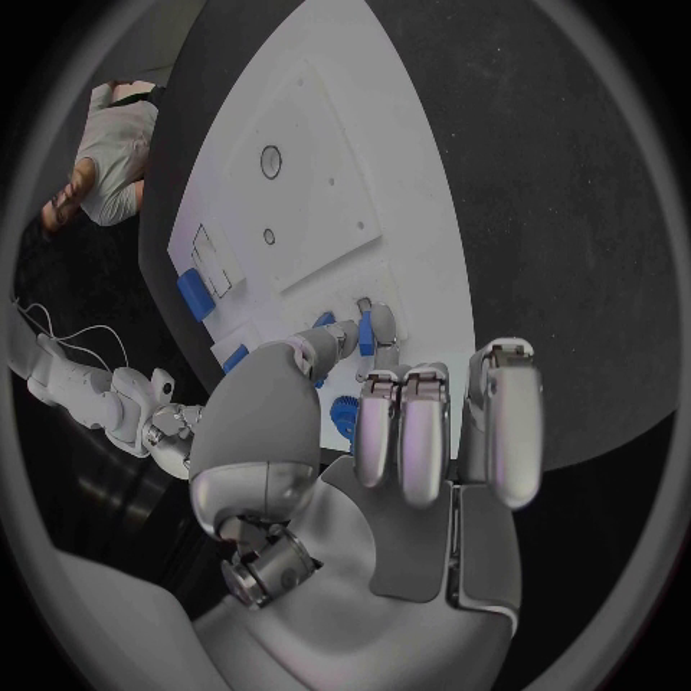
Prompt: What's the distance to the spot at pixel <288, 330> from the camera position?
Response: 8 inches

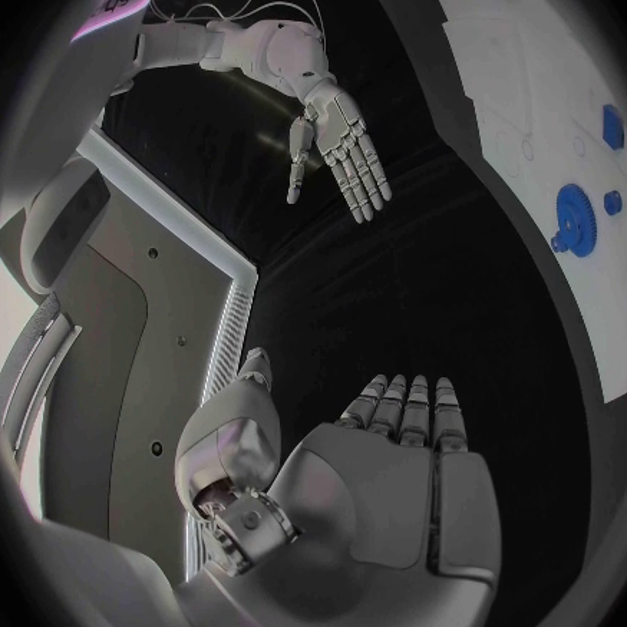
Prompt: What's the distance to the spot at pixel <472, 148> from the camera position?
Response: 11 inches

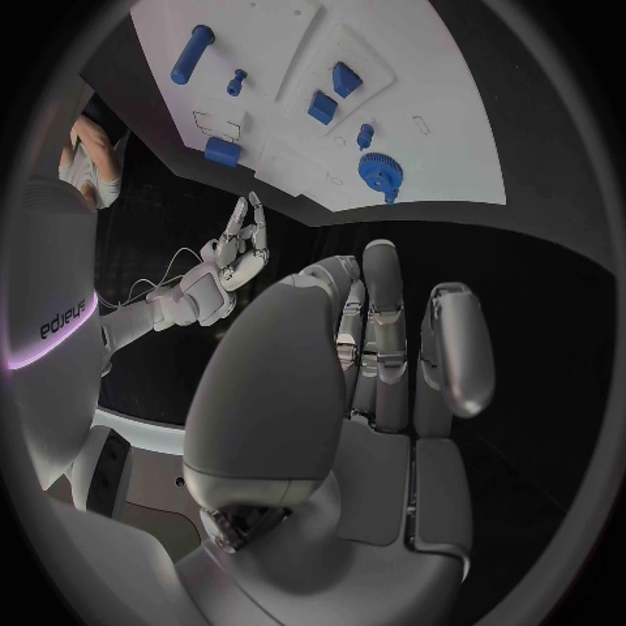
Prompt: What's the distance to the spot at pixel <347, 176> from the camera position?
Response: 10 inches

